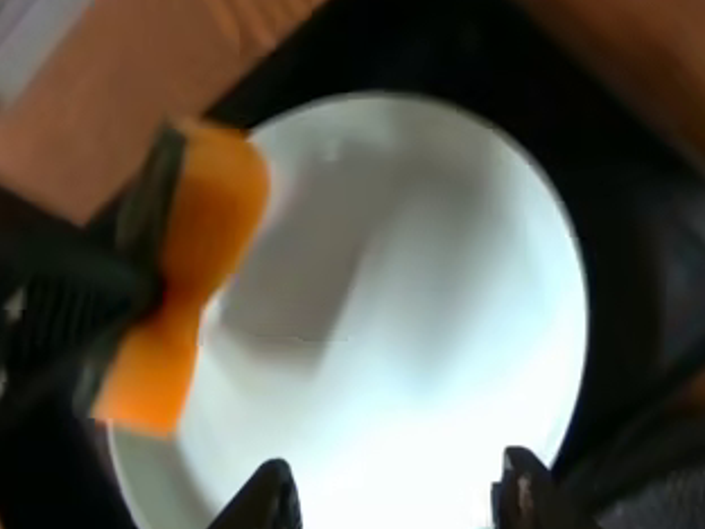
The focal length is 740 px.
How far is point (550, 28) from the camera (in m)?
0.29
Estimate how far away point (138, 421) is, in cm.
22.9
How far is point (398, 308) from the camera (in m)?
0.27
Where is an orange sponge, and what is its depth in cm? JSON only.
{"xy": [220, 197], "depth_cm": 22.1}
